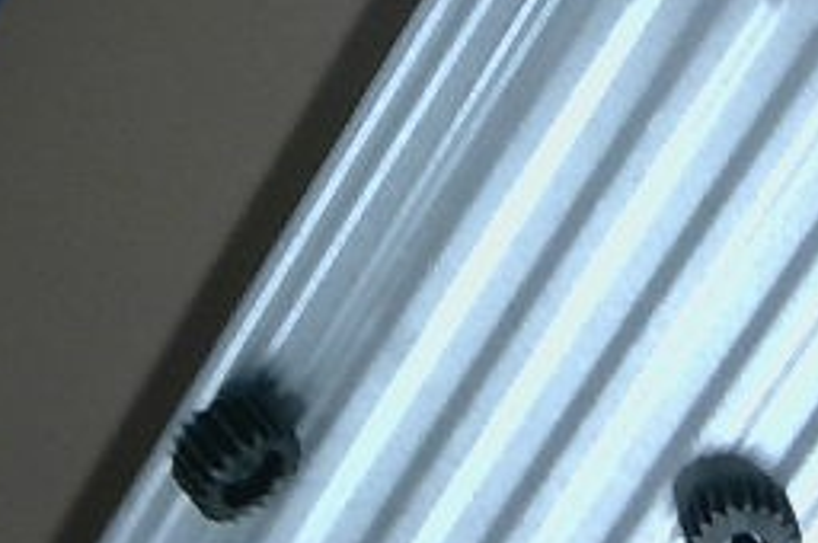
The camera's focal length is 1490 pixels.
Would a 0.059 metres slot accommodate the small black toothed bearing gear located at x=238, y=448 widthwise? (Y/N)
Y

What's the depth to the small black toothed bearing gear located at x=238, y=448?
265 millimetres

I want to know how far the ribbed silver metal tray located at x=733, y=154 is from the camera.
272 millimetres

